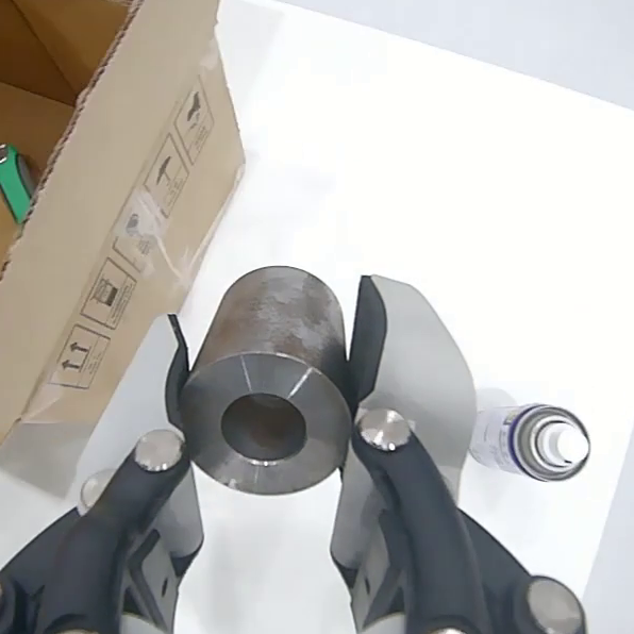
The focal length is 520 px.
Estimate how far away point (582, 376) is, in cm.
38.7
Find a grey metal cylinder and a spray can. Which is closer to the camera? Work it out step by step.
Grey metal cylinder: at (266, 411), depth ≈ 11.3 cm
Spray can: at (540, 441), depth ≈ 28.5 cm
Comparison: 11.3 < 28.5
Answer: grey metal cylinder
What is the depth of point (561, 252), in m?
0.404
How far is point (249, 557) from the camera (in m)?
0.381
